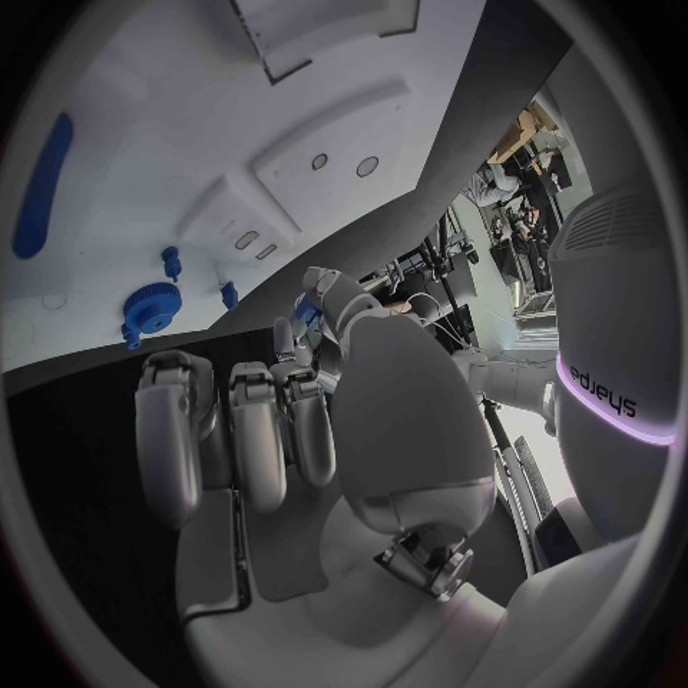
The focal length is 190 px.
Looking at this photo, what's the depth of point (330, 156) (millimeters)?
118

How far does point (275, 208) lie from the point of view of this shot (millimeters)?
147

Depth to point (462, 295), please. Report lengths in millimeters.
1449

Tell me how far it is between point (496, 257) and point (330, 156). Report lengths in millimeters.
3991

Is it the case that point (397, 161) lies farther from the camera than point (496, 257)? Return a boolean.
false

